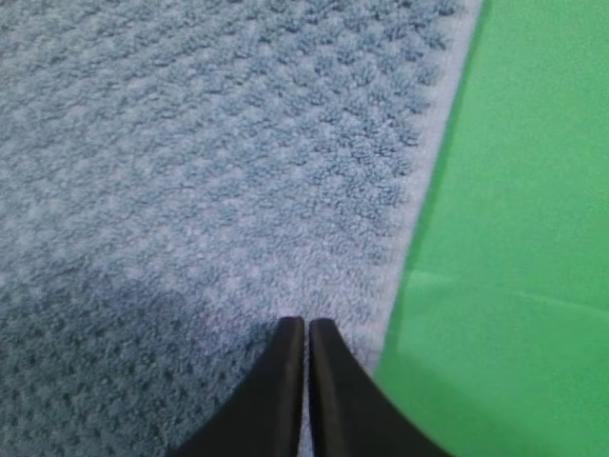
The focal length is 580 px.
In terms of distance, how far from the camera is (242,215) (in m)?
0.146

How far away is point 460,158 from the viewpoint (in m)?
0.144

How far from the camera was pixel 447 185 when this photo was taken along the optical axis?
0.475ft
